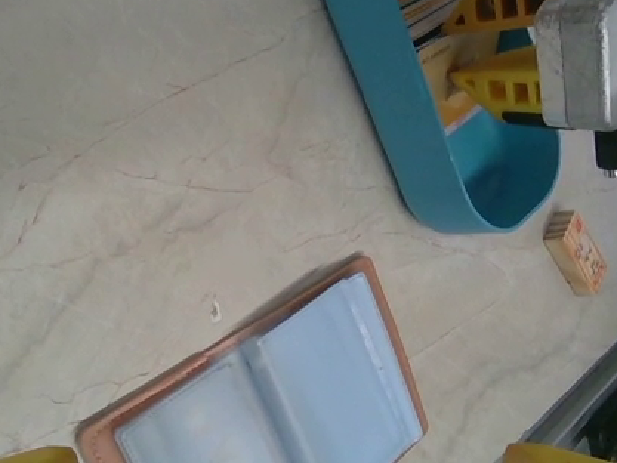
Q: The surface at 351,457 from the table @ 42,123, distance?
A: I'd say 19.5 cm.
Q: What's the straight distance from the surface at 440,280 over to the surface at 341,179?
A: About 9.0 cm apart.
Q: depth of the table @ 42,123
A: Close to 20.2 cm.
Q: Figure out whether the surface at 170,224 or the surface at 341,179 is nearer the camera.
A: Should be the surface at 170,224.
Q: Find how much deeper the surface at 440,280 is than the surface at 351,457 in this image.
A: It's 6.5 cm farther away.
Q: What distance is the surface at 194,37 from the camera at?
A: Approximately 24.4 cm.
